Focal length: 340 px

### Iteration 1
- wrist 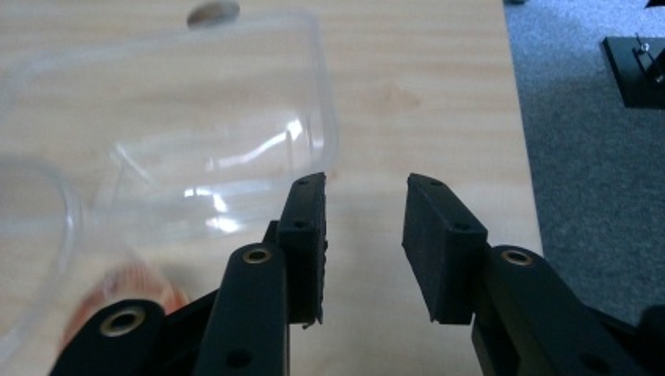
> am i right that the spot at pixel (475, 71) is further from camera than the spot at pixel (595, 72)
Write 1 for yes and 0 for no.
0
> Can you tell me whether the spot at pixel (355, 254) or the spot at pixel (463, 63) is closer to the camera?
The spot at pixel (355, 254).

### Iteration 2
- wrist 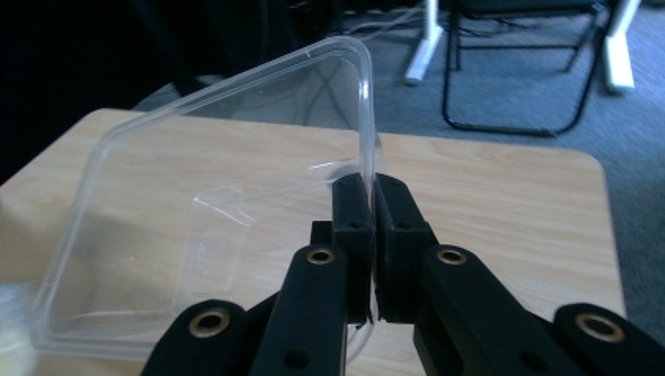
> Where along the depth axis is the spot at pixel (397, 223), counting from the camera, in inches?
3.1 in.
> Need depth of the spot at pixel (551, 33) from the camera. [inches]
60.4 in.
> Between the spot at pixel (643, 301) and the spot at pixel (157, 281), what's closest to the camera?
The spot at pixel (157, 281).

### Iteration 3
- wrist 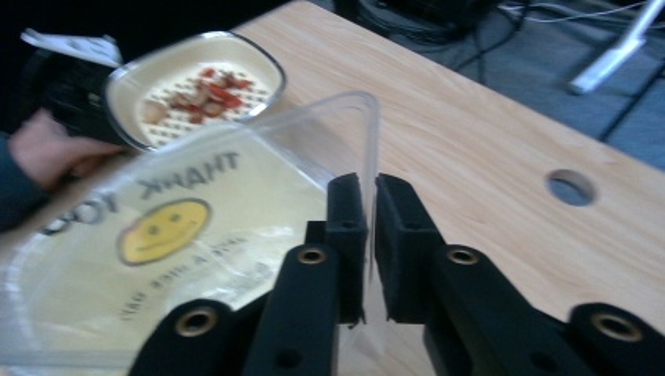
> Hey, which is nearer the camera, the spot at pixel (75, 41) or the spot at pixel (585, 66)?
The spot at pixel (75, 41).
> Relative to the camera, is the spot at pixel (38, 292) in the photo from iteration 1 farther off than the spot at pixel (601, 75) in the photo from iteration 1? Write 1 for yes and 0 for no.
0
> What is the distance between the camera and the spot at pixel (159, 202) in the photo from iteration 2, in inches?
17.3 in.
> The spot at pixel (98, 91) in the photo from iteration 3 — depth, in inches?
13.2 in.
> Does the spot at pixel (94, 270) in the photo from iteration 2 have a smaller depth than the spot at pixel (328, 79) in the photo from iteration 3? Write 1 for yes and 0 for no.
1
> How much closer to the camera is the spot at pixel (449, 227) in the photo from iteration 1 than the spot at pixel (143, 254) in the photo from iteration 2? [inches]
12.6 in.
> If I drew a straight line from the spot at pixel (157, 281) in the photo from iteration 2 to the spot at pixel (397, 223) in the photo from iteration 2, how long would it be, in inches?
14.4 in.
